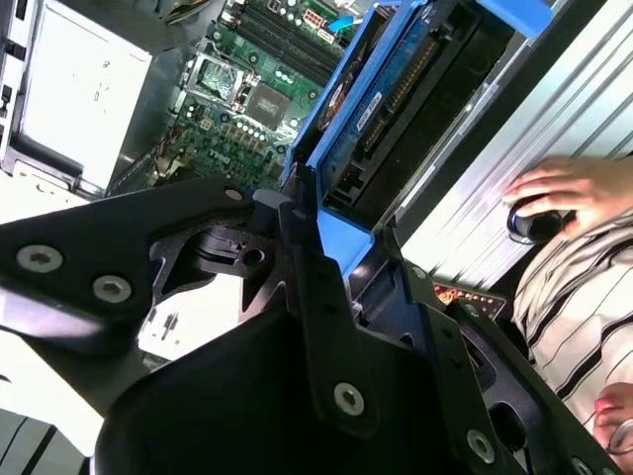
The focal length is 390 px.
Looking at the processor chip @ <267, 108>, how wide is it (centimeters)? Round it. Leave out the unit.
4
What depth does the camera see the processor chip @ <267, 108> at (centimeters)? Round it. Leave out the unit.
45
